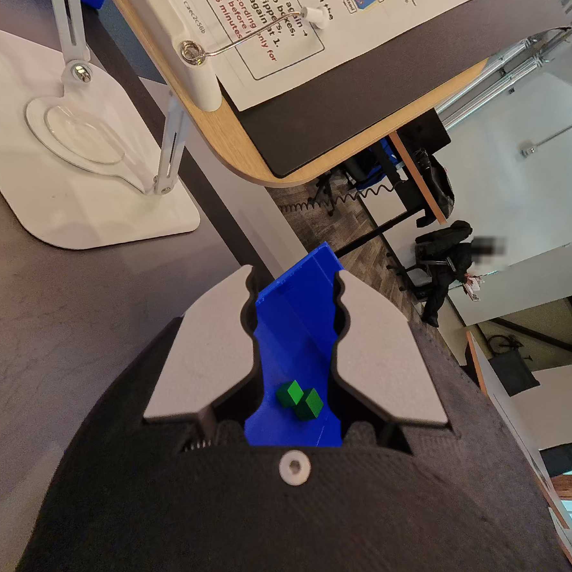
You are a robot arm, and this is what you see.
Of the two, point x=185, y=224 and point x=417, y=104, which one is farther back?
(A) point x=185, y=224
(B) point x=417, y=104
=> A
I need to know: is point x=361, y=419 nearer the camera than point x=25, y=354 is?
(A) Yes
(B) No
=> A
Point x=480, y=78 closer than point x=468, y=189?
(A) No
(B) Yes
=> B
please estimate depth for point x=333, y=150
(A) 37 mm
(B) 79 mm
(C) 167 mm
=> C
